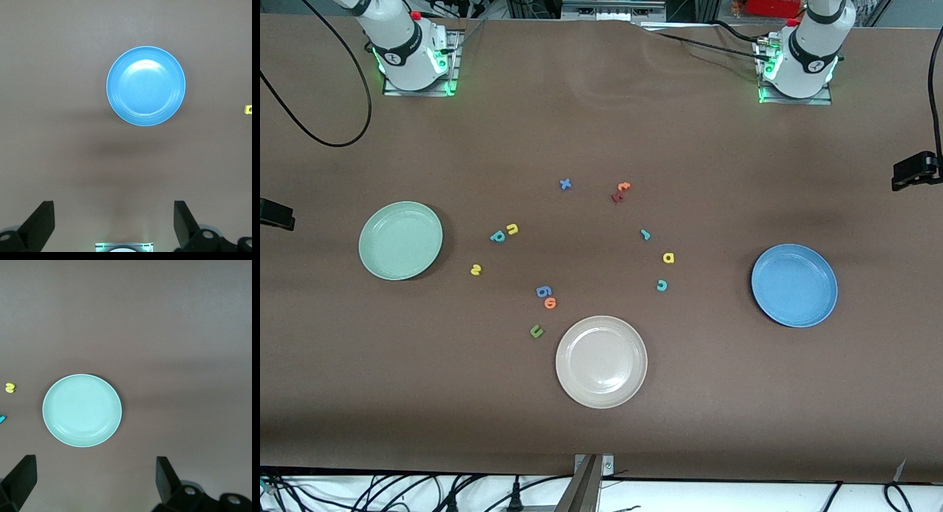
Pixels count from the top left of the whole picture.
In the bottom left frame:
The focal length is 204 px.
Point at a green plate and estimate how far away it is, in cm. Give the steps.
Pixel: (81, 410)
Edges: (42, 410), (122, 410)
Span in the image = 122 − 42 = 80 px
Actual span ≈ 19.9 cm
Distance = focal length × actual span / span in the image = 204 × 19.9 / 80 = 50.7 cm
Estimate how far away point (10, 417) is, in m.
0.532
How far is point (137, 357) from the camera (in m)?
0.503
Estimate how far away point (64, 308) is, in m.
0.464
